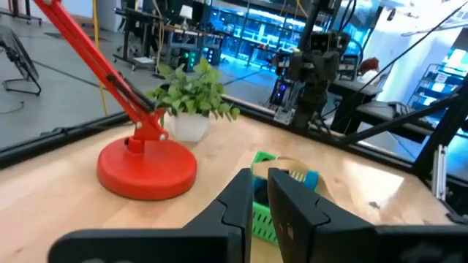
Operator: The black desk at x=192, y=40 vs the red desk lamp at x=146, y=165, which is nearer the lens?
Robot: red desk lamp
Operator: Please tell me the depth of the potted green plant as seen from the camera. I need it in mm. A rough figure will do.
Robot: 425
